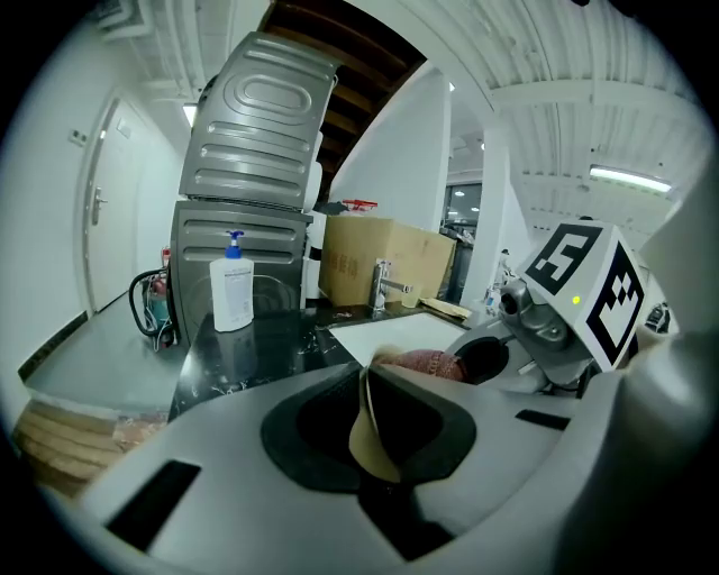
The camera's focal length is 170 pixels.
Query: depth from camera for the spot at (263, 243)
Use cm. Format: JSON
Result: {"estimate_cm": 58.5}
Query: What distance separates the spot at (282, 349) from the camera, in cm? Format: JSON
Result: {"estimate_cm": 28.1}
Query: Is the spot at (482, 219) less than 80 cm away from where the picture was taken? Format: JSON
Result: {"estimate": false}
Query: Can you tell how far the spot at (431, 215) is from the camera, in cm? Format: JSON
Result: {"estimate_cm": 106.4}
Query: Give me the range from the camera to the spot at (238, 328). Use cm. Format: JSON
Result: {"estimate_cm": 30.7}
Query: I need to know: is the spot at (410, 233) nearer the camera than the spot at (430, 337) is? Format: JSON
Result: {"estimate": false}
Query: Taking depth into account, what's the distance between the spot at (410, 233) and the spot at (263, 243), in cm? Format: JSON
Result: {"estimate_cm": 57.7}
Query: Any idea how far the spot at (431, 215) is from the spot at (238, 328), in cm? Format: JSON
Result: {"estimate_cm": 120.5}
